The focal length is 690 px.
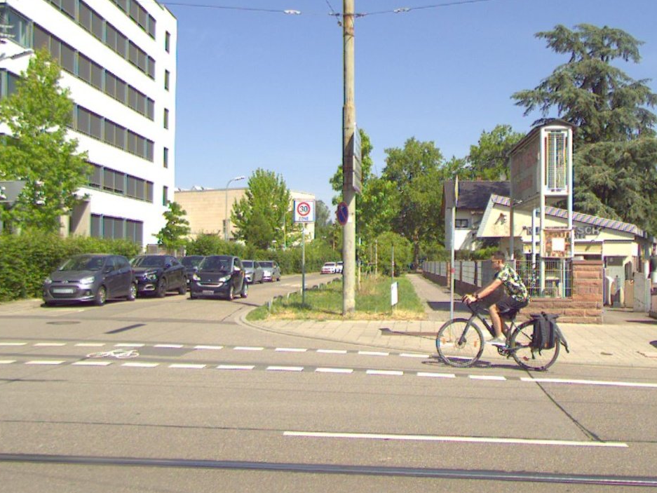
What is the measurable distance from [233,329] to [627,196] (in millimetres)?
53073

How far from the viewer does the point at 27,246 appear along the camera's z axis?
2187 cm

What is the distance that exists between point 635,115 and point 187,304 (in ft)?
207

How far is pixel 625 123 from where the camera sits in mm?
66170

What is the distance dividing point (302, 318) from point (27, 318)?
19.9ft

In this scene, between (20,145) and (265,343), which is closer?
(265,343)

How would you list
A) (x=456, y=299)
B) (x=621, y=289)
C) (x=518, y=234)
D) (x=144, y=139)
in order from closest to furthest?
(x=621, y=289), (x=456, y=299), (x=518, y=234), (x=144, y=139)

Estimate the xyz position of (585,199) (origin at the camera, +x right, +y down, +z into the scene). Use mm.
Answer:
(21607, -3778, 57559)

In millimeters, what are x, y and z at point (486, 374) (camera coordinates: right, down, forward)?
(2167, 1675, 9385)

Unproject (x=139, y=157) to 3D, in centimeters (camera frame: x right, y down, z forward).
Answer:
(-1425, -644, 5236)

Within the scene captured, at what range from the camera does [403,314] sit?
16400mm

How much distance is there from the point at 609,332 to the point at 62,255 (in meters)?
18.1

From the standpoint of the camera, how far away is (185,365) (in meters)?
9.63

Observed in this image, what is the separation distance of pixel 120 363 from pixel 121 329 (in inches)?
177

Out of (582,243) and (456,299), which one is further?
(582,243)

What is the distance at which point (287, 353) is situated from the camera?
10975 mm

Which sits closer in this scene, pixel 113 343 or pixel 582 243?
pixel 113 343

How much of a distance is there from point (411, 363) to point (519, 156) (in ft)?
32.5

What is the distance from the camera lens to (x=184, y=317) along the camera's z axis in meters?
16.4

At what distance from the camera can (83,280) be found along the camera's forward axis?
1961 cm

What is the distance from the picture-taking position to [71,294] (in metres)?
19.5

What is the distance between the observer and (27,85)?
25.7 metres

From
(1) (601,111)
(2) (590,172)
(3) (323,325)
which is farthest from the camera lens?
(1) (601,111)
